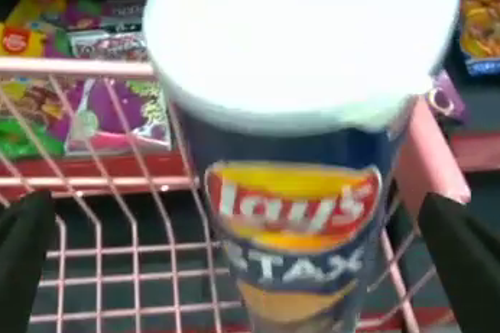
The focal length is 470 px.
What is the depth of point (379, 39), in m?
0.098
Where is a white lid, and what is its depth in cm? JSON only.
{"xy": [296, 44], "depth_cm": 10.0}
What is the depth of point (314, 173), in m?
0.111
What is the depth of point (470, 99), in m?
0.499
